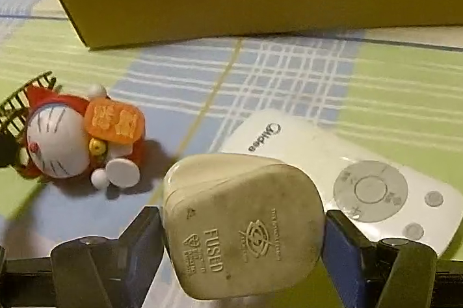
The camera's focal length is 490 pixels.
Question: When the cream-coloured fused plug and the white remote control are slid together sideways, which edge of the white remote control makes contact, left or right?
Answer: left

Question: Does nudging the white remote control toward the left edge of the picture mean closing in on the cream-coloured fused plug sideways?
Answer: yes

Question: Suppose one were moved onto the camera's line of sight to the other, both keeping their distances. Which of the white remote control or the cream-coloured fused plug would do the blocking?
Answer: the cream-coloured fused plug

